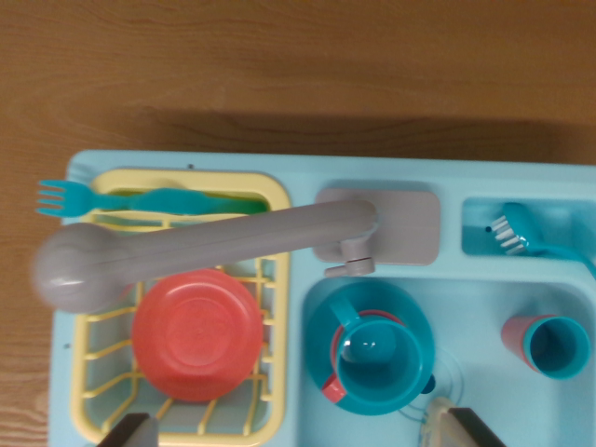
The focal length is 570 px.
Of point (340, 60) and point (161, 169), which has the smaller depth? Tell me briefly.
Point (161, 169) is nearer the lens.
How far apart are point (536, 345) and point (161, 169) in real space, point to point? Tell me briefly.
Around 11.9 in, point to point.
Of point (449, 427) and point (536, 345), which is a longer way from the camera? Tell me briefly.
That would be point (536, 345).
I want to know how far point (83, 381) is from the camera. Tell me briefly.
It's roughly 14.7 in from the lens.
Find the real distance, not the image one, between point (339, 309) and point (340, 60). Tell me briefly.
Approximately 9.2 in.
